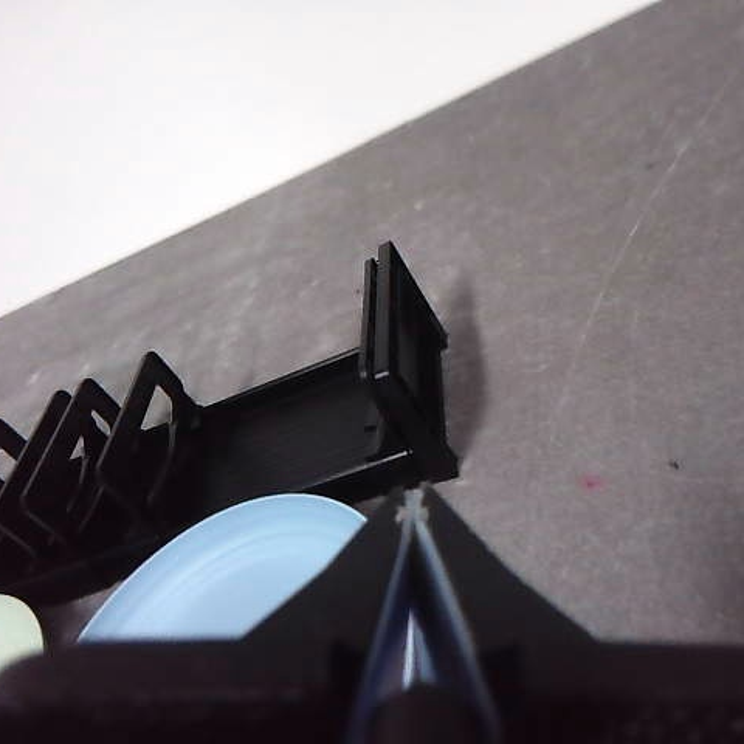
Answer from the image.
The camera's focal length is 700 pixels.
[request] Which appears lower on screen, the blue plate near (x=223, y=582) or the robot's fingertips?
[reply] The blue plate near (x=223, y=582)
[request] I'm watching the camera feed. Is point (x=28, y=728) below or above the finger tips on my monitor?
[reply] Below
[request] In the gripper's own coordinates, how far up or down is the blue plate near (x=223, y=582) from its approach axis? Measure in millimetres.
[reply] Down by 173 millimetres
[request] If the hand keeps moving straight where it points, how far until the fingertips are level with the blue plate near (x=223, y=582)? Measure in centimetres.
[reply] Approx. 19.8 centimetres
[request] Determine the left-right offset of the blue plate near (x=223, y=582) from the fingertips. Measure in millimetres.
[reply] Left by 103 millimetres
